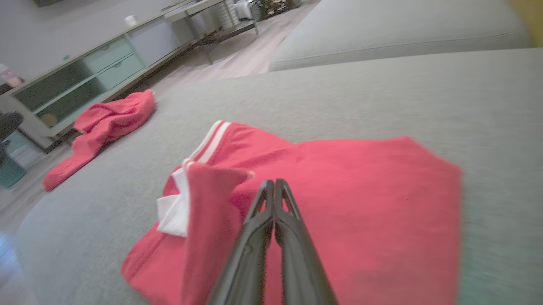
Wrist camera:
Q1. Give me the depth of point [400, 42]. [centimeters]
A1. 41.4 centimeters

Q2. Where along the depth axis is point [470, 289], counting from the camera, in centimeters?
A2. 10.2 centimeters

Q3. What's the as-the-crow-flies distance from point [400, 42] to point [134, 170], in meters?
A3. 0.538 meters

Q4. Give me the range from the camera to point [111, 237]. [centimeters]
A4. 22.1 centimeters

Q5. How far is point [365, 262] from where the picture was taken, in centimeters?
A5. 10.2 centimeters

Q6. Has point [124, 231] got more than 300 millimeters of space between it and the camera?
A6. No

